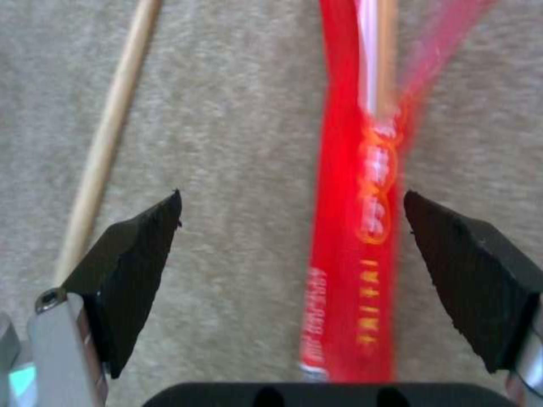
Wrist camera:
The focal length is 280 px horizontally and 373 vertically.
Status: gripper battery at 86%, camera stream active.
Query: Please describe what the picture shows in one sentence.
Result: Two dark gripper fingers reach over a red wrapper with printed lettering and a wooden stick poking out of it, while another wooden stick lies to the left.
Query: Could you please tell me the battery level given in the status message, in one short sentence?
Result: The gripper battery is at 86%.
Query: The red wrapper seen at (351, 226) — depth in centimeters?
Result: 12.6
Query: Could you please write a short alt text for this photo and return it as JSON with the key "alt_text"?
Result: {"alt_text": "A gripper above a red printed wrapper and a loose wooden stick"}
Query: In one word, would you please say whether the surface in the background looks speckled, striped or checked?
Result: Speckled
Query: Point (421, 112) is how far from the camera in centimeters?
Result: 14.7
